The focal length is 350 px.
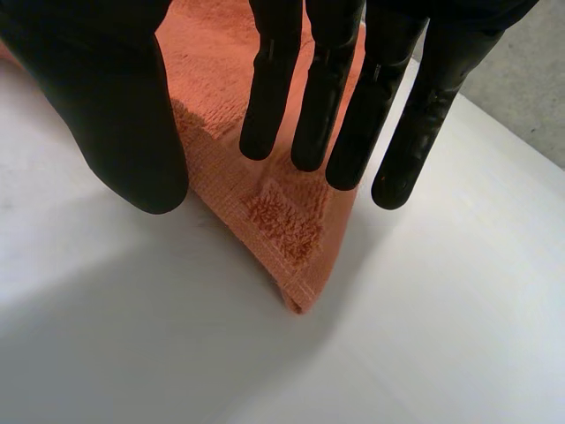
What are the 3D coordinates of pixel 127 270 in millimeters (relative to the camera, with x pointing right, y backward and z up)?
(-53, -122, -22)

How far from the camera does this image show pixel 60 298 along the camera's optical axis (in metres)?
0.11

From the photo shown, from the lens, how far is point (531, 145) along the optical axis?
51.5cm

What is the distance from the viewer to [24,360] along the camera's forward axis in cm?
9.8

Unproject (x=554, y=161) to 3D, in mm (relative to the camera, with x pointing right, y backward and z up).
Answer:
(404, -505, 70)

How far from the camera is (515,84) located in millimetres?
503

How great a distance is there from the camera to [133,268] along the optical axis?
12.3cm

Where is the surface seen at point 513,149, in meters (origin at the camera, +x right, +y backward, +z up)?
(0.295, -0.435, 0.075)

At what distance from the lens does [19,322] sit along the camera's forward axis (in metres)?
0.10

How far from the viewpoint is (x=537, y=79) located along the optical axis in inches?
19.16

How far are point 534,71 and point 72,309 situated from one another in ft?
2.00

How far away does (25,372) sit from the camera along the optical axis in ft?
0.32

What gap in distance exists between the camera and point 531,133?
51.1 cm

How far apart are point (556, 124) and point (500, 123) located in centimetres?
6.9

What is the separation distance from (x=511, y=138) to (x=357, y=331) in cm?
47.2
